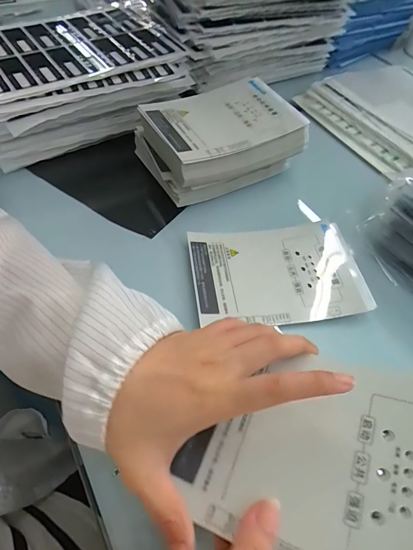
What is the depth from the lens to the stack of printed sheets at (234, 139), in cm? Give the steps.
Opposite edges: (156, 152), (303, 115)
Real span across the view: about 20.7 cm
Apparent span = sqrt((303 - 156)^2 + (152 - 115)^2) = 152 px
Focal length: about 340 px
Depth = focal length * real span / apparent span = 340 * 20.7 / 152 = 46.3 cm
